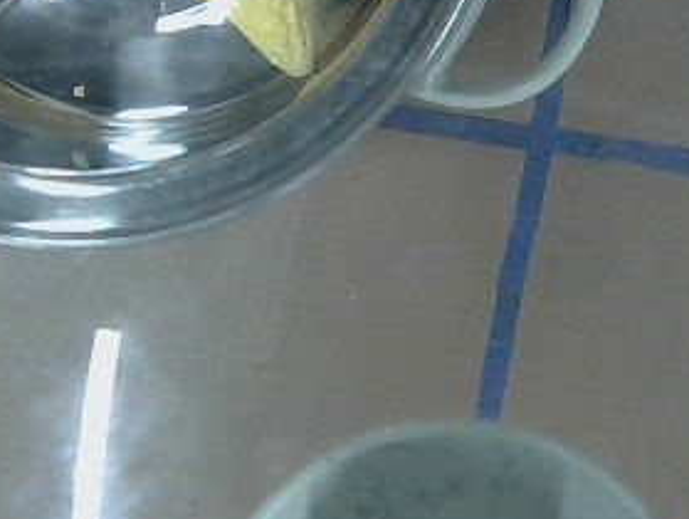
Operator: Tell me the distance from the camera to the surface at (322,362). (in inches) Tell me briefly.
Robot: Approximately 18.3 inches.
Operator: Give me the range from the camera to the surface at (551,517). (in inches) Tell me briefly.
Robot: It's 6.1 inches away.
Operator: Compute the depth of the surface at (665,428) in camera coordinates. (in inches) Tell me briefly.
Robot: The depth is 18.4 inches.
Operator: Would you say the surface at (20,236) sits under 8 inches away from the camera? (yes/no)
Robot: no
Operator: Camera-to-surface at (393,396) range? (in inches) Tell me briefly.
Robot: Estimated at 18.4 inches.
Operator: From this vantage point, how far off is the surface at (354,483)? (in inches) Tell me briefly.
Robot: It's 6.3 inches away.
